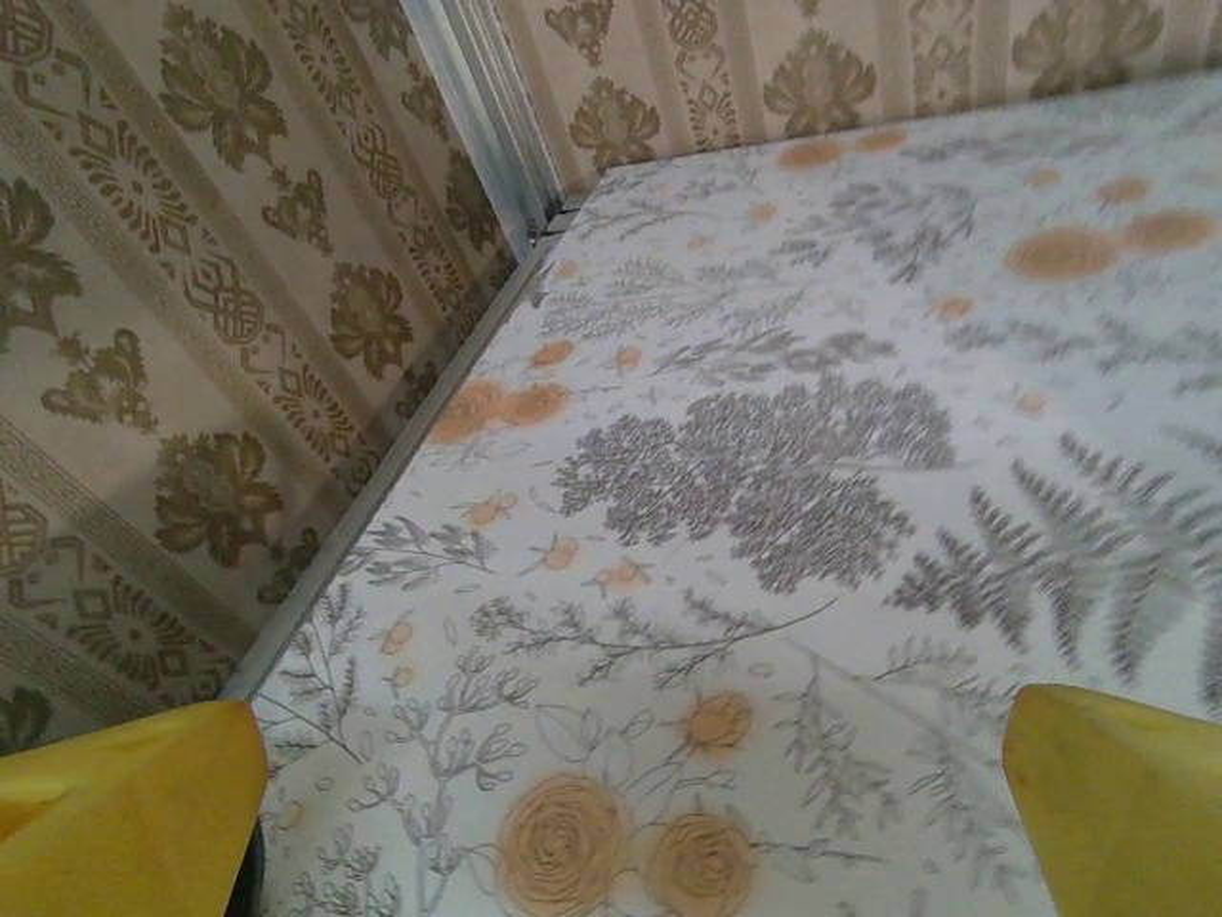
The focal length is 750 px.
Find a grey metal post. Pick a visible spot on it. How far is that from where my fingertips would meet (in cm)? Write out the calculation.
Where the fingertips would meet: pixel (631, 732), depth ≈ 9.4 cm
Grey metal post: pixel (476, 94), depth ≈ 50.6 cm
Ahead = object depth - fingertip depth = 50.6 - 9.4 = 41.2 cm
Right of the fingertips ≈ -9.9 cm
Down from the fingertips ≈ -28.4 cm
Straight-line distance = √(ahead² + right² + down²) = √(41.2² + (-9.9)² + (-28.4)²) = 51.0 cm
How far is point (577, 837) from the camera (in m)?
0.21
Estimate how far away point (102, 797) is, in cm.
6.8
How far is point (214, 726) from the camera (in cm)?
8.5
